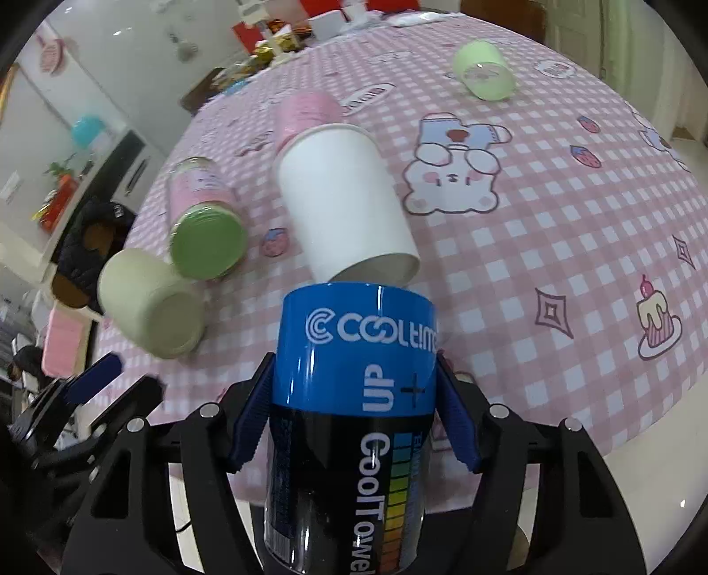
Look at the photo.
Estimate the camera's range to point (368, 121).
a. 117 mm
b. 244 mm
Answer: b. 244 mm
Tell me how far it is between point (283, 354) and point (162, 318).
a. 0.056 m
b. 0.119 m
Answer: b. 0.119 m
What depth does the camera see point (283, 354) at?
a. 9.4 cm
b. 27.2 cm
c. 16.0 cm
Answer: a. 9.4 cm
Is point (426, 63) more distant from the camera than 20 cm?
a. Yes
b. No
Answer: a. Yes
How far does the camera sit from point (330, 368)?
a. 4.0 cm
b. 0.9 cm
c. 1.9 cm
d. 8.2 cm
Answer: d. 8.2 cm
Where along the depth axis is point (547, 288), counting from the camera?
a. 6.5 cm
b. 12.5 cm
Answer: b. 12.5 cm
